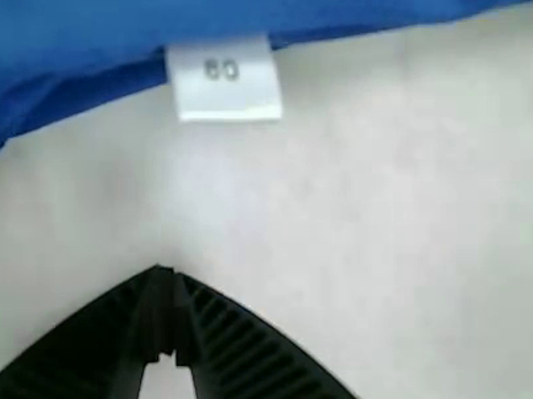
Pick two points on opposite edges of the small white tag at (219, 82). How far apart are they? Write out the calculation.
Physical size ~ 1.7 cm
Endpoints: (173, 87), (278, 76)
Size in pixels = sqrt((278 - 173)**2 + (87 - 76)**2) = 106 px
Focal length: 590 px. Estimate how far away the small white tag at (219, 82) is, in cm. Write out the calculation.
Depth = focal length * physical size / size in pixels = 590 * 1.7 / 106 = 9.5 cm
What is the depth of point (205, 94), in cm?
9.6
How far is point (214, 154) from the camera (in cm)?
11.9
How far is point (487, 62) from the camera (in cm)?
10.9
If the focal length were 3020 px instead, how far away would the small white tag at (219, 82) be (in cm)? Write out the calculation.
Depth = focal length * physical size / size in pixels = 3020 * 1.7 / 106 = 48.4 cm
